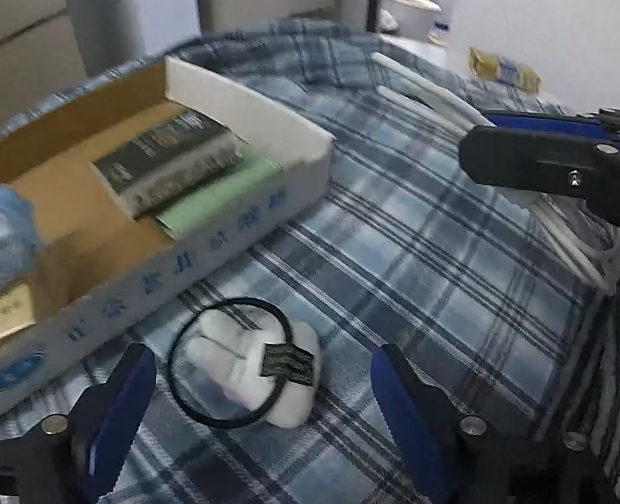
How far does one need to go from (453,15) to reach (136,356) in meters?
0.600

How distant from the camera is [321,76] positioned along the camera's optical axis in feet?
1.019

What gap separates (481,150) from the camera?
107 mm

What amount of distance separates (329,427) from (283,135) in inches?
6.54

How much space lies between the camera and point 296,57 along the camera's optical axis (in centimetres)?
32.4

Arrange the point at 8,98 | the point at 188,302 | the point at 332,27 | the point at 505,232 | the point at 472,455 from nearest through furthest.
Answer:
the point at 472,455
the point at 188,302
the point at 505,232
the point at 332,27
the point at 8,98

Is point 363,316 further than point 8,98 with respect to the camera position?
No

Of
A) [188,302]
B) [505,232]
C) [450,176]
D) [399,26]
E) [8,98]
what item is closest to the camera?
[188,302]

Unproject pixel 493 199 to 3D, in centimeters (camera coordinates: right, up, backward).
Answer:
(12.7, 3.5, -23.5)

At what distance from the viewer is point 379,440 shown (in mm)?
138

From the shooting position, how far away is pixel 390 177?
24.1 centimetres

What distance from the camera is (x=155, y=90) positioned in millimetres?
280

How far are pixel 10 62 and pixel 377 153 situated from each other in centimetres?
104.1

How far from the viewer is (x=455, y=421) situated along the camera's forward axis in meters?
0.077

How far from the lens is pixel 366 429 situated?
0.461 ft

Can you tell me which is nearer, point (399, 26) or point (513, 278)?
point (513, 278)

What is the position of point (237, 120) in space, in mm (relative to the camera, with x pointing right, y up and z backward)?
(-49, 93, -251)

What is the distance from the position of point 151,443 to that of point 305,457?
0.062 m

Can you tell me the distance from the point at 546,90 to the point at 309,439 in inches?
20.55

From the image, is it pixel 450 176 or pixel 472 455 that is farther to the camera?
pixel 450 176

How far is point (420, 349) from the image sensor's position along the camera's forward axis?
16.5 centimetres

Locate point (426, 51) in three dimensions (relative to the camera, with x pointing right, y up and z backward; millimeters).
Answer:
(157, 255, -420)
